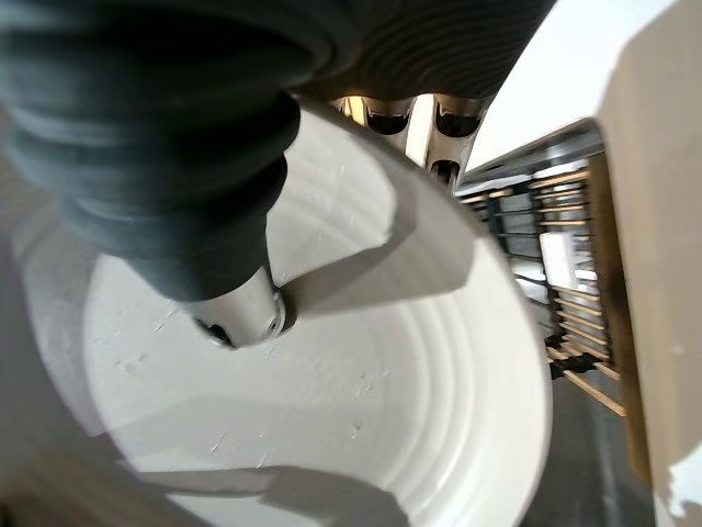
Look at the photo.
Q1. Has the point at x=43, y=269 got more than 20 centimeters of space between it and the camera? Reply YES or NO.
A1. NO

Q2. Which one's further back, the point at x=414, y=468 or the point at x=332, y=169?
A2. The point at x=414, y=468

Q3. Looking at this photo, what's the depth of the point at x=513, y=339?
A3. About 11.3 centimeters

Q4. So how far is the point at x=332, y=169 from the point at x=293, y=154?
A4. About 1.3 centimeters

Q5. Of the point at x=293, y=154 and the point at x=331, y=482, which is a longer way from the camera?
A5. The point at x=331, y=482

